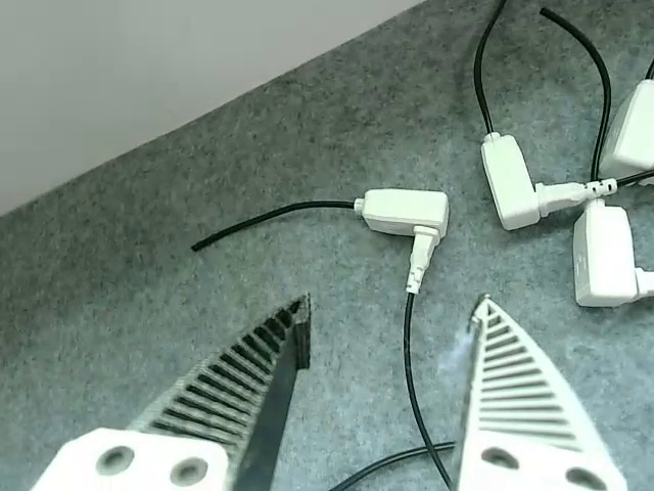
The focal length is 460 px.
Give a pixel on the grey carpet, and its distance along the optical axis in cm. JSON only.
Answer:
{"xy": [154, 296], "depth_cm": 33.7}

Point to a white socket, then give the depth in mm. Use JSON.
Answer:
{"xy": [406, 213], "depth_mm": 267}

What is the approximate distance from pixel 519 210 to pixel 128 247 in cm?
27.7

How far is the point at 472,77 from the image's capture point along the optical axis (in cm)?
30.6

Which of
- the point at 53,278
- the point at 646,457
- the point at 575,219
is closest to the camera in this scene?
the point at 646,457

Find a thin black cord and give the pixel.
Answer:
(408,358)

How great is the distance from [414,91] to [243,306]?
18.7 centimetres

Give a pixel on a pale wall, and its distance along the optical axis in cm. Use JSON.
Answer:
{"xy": [134, 72], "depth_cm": 31.5}

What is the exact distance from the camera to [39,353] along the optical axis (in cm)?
35.5

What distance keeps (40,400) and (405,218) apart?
30.0cm

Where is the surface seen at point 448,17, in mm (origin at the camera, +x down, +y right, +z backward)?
(-159, 84, -322)

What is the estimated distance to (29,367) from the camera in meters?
0.354

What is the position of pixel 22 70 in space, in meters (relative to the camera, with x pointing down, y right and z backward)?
(-0.109, -0.189, -0.287)

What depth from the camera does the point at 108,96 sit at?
32.8cm

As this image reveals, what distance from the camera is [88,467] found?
0.070 m

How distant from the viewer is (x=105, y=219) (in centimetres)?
36.8

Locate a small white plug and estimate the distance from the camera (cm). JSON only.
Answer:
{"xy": [420, 261], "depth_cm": 26.5}

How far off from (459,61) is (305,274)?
176 millimetres

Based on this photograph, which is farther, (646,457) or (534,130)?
(534,130)

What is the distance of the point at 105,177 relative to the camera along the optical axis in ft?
1.245

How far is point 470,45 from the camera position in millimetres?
312

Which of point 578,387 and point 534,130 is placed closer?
point 578,387
